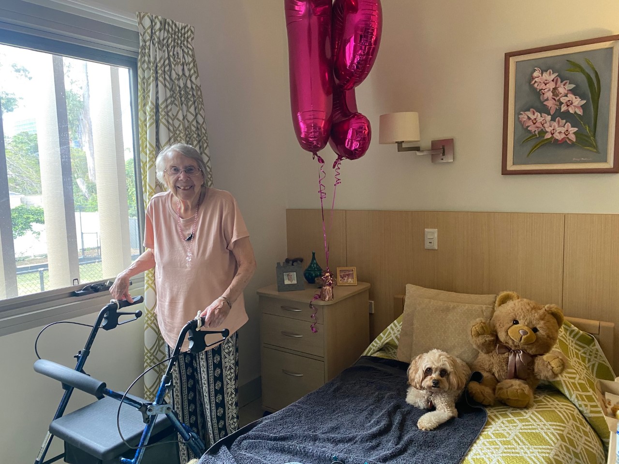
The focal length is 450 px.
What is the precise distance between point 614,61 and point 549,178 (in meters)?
0.57

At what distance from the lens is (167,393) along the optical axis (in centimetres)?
226

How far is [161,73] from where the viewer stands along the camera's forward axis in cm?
226

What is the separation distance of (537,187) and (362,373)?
128 centimetres

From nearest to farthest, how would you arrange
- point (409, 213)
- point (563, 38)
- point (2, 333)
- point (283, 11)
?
point (2, 333) → point (563, 38) → point (409, 213) → point (283, 11)

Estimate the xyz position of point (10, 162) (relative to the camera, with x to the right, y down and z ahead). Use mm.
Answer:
(-1272, -298, 1917)

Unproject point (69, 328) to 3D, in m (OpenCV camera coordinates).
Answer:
(-1.09, 0.44, 2.05)

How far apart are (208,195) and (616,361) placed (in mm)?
2023

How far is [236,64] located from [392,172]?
1.19 metres

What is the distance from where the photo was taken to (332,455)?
1.49m

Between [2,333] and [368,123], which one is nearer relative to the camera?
[2,333]

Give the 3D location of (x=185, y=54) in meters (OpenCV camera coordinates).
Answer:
(-0.65, -0.94, 2.38)

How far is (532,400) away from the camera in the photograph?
180cm

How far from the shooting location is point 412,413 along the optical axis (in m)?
1.80

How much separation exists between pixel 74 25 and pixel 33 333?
137 centimetres

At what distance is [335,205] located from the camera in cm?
297

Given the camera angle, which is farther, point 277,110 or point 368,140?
point 277,110

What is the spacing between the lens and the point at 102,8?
208cm

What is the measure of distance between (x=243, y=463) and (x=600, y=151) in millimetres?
2033

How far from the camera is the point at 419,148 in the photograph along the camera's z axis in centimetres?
253

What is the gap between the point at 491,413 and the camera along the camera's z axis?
1.77 metres

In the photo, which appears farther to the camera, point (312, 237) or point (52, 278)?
point (312, 237)

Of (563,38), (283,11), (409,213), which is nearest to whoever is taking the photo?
(563,38)
